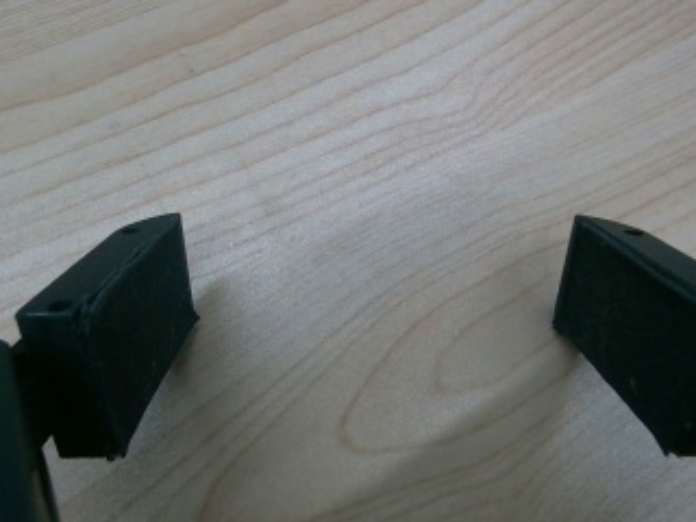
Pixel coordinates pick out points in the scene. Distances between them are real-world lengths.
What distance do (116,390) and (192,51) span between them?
0.102m

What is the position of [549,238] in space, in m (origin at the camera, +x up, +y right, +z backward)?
(0.005, 0.047, -0.110)

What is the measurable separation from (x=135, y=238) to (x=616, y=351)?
3.15 inches

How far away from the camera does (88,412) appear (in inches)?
2.51

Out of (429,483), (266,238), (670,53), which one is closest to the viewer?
(429,483)

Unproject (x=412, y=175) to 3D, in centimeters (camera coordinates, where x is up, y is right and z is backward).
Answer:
(2.1, 1.6, -11.6)

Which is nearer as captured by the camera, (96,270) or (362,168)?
(96,270)

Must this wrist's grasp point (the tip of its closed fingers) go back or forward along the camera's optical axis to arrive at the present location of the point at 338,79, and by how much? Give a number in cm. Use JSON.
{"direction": "forward", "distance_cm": 2.1}

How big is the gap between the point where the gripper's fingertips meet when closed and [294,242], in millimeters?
17

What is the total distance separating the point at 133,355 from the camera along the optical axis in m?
0.070

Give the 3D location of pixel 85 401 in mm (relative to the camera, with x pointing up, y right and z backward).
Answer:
(-19, -35, -63)

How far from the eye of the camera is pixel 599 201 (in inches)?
4.48

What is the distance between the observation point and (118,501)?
8.7cm

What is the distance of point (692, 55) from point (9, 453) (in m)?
0.177

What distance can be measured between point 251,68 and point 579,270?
0.098 m

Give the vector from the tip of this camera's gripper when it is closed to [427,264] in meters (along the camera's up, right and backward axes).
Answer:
(-0.005, 0.014, 0.001)

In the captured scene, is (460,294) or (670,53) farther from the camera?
(670,53)

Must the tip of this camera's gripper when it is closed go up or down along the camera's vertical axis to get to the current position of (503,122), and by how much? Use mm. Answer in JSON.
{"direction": "up", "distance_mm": 31}

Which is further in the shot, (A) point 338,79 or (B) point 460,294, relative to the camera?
(A) point 338,79

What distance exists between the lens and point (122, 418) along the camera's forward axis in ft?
0.222

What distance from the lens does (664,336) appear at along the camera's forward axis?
66mm

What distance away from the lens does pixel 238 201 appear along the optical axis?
0.113 metres

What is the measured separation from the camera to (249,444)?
91mm

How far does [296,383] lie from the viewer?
3.77 inches

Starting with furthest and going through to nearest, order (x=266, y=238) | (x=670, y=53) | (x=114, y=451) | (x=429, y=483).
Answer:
(x=670, y=53), (x=266, y=238), (x=429, y=483), (x=114, y=451)

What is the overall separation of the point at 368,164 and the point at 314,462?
6.9 centimetres

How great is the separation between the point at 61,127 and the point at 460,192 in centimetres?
10.3
